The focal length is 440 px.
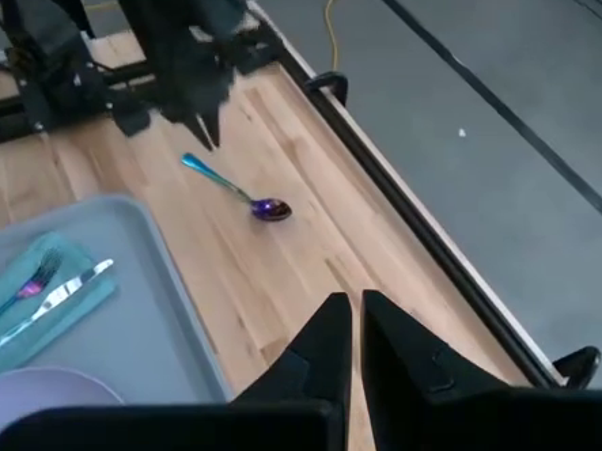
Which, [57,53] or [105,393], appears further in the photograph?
[57,53]

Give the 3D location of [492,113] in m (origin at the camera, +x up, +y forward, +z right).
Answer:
(0.543, 2.127, 0.929)

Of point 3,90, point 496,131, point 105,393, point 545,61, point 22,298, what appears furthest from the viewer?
point 545,61

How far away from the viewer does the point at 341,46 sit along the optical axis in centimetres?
232.8

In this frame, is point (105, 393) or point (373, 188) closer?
point (105, 393)

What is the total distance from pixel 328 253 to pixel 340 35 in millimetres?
2057

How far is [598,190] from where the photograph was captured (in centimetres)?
189.8

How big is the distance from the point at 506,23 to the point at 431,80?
76.0 cm

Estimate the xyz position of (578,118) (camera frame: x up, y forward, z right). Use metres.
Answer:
(0.526, 2.146, 1.366)

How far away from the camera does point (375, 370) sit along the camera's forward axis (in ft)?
0.265

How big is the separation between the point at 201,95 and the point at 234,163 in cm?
21.7

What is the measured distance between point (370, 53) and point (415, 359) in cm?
245.4

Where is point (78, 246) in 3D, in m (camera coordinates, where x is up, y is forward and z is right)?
(-0.028, 0.588, -0.295)

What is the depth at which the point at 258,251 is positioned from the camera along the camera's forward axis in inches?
24.14

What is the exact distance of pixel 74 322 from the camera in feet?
1.743

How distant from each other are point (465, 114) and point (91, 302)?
1984 mm

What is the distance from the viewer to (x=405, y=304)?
0.585 metres

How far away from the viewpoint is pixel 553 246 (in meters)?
1.724

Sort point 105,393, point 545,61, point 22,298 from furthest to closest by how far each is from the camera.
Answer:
1. point 545,61
2. point 22,298
3. point 105,393

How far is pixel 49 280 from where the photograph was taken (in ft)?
1.834

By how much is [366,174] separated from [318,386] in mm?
655

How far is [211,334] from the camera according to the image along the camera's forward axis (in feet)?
1.792

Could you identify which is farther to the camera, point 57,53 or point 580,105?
point 580,105
